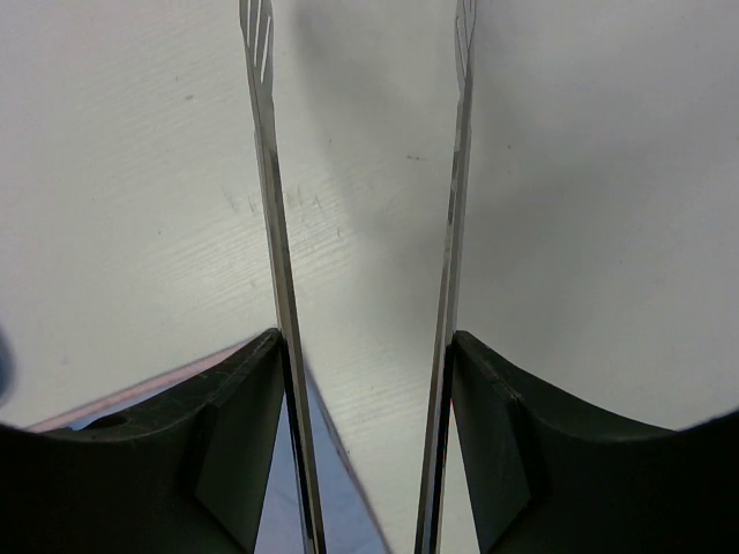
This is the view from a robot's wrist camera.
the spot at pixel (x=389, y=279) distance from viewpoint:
9.5 inches
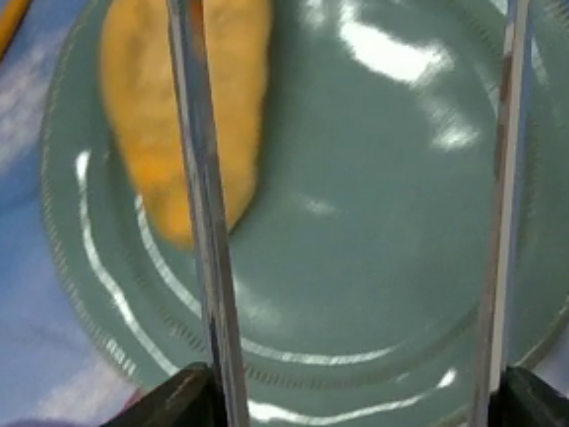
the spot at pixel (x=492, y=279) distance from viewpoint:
11.4 inches
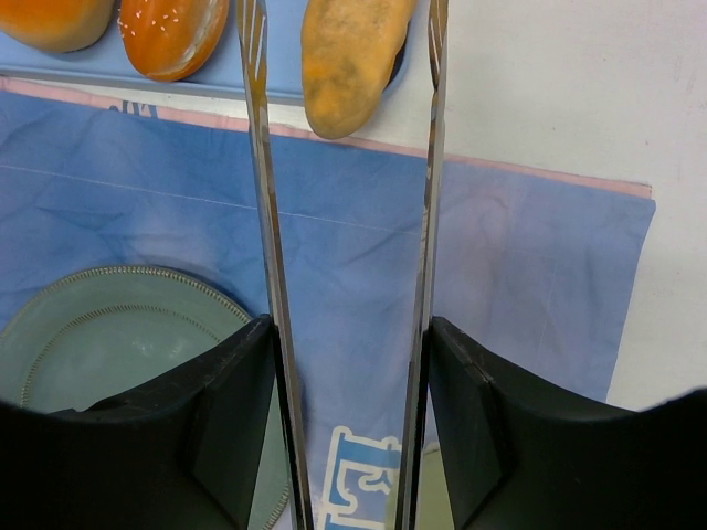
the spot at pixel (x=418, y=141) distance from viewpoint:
10.9 inches
